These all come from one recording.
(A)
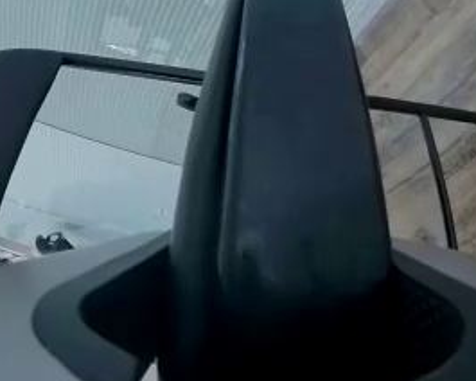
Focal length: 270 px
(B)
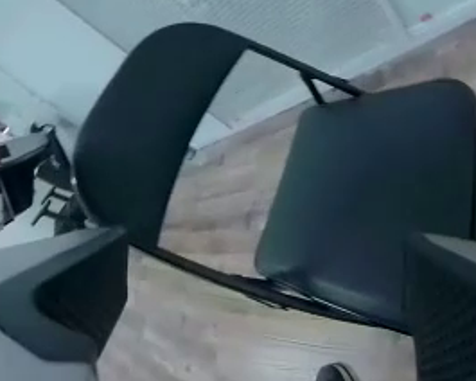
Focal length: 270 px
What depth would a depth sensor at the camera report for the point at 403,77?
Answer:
90.9 centimetres
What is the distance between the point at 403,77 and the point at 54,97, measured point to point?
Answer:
236.7 centimetres
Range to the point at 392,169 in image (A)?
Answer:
62.4 centimetres
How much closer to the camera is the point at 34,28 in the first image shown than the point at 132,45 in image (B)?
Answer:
48.0 centimetres
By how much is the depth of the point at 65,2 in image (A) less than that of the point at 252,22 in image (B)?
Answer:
29.2 centimetres
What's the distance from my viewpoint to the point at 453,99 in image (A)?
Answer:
47.4 centimetres
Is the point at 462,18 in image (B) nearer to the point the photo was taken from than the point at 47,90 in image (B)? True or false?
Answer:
True
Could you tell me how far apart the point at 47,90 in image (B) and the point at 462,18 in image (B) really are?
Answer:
264.8 centimetres
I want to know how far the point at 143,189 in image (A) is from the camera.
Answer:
169.9 centimetres
